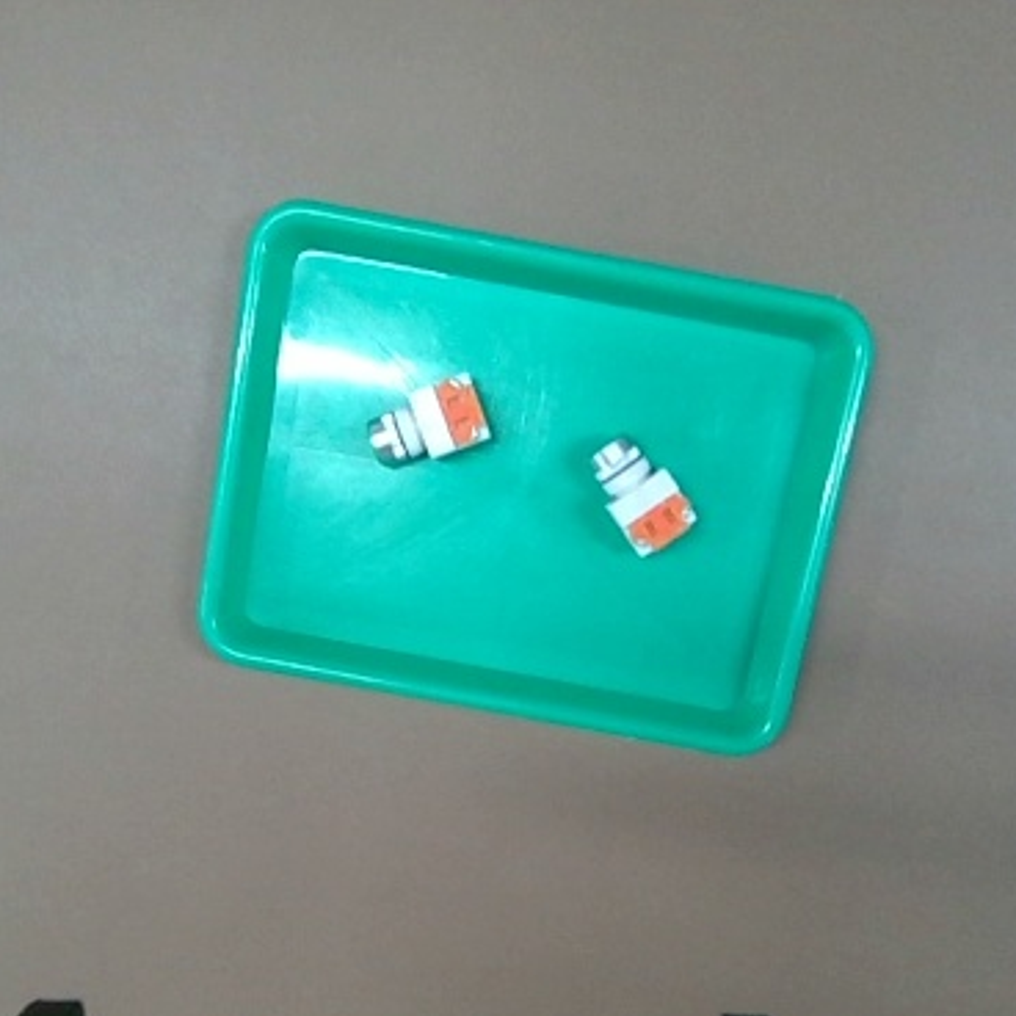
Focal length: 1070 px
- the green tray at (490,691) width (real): 33.7 cm.
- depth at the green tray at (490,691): 61.1 cm.
